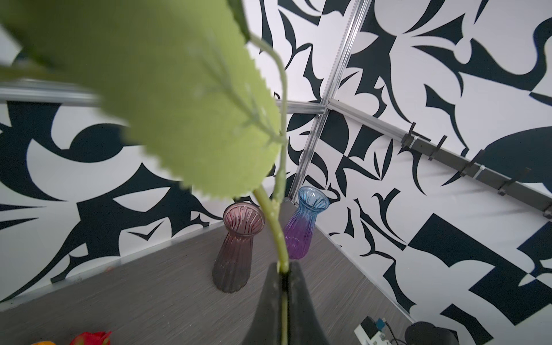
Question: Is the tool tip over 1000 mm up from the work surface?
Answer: No

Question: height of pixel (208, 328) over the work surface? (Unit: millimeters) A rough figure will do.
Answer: Approx. 0 mm

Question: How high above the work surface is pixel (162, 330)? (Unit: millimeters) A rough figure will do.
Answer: Approx. 0 mm

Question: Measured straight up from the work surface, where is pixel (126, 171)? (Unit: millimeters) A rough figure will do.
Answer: Approx. 235 mm

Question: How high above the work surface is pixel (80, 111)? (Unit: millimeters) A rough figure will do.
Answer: Approx. 364 mm

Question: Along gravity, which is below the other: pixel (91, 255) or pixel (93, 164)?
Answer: Pixel (91, 255)

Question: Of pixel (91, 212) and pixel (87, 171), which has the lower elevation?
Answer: Pixel (91, 212)

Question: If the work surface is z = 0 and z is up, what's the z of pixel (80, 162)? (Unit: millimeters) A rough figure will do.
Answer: Approx. 266 mm

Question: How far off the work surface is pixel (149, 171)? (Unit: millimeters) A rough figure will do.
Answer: Approx. 227 mm

